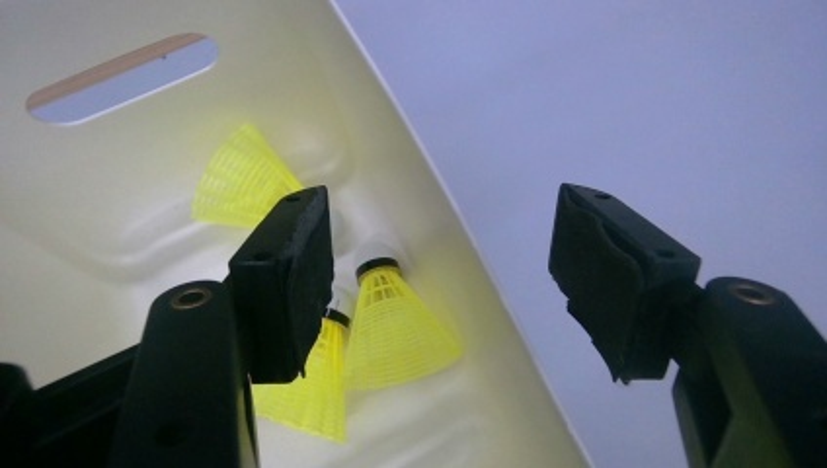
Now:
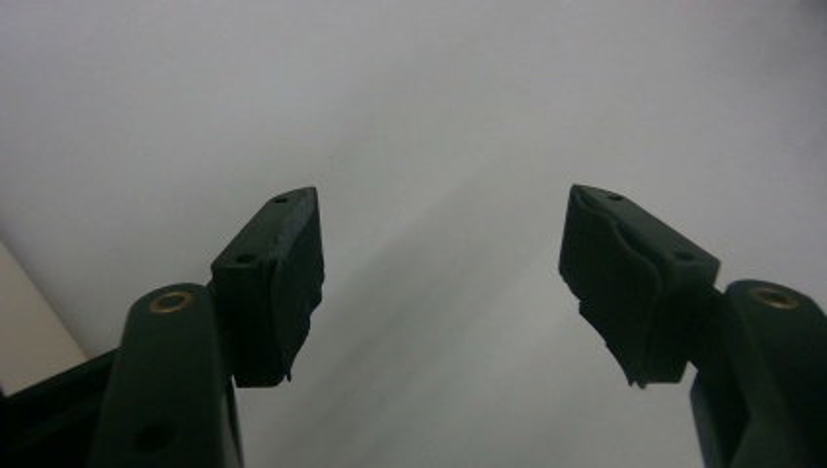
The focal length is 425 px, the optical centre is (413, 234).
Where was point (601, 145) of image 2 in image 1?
[768, 276]
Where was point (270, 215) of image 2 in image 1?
on the gripper
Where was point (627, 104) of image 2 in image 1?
[792, 250]
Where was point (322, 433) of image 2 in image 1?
[566, 419]
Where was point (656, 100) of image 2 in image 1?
[816, 251]
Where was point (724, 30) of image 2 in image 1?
out of view
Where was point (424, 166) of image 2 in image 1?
hidden
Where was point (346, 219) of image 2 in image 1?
hidden
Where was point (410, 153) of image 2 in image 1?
hidden
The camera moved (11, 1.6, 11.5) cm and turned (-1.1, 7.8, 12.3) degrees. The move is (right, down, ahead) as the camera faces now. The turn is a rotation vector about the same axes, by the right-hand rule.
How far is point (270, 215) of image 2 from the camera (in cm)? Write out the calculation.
Same point in image 1: it moves with the camera, so can't triangulate
Estimated depth ≈ 9.2 cm
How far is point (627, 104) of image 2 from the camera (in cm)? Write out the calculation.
Same point in image 1: (792, 250)
Lens distortion: small
Corrected for the turn = (792, 250) rotated by (1.1, -7.8, -12.3) degrees = (694, 173)
Disparity in y = 173 - 104 = 69 px
Pixels from centre = 173 - 234 = -61 px
Depth = (focal length × move down - pixels from centre × move ahead) / disparity = (425 × 1.6 - (-61) × 11.5) / 69 = (680 - (-701.5)) / 69 = 1381.5 / 69 = 20.0 cm
